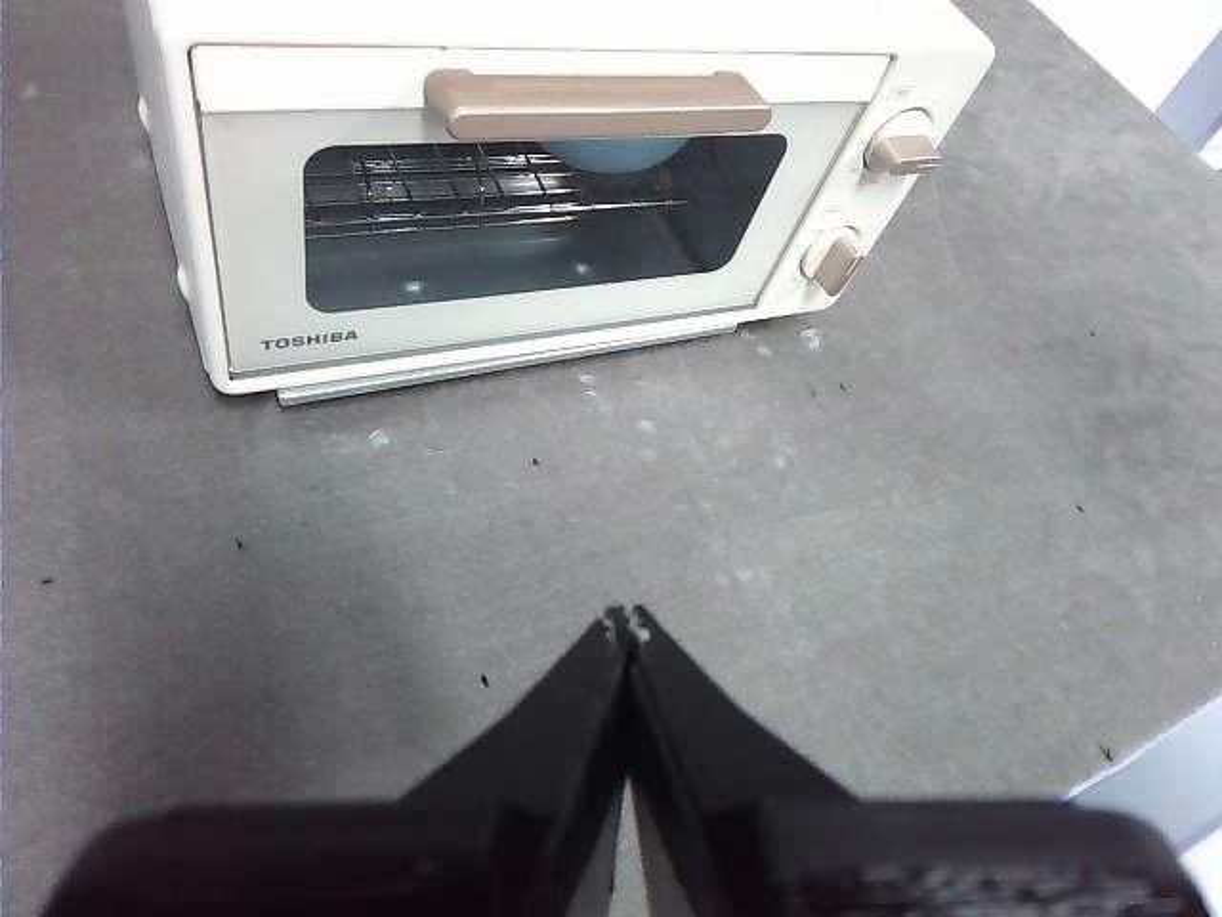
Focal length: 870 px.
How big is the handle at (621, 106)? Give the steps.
Actual span ≈ 13.4 cm
Edges: (428, 104), (770, 109)
Span in the image = √((770 − 428)² + (109 − 104)²) = 342 px
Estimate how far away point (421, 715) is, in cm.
36.2
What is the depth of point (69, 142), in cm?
48.8
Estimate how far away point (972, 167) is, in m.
0.753
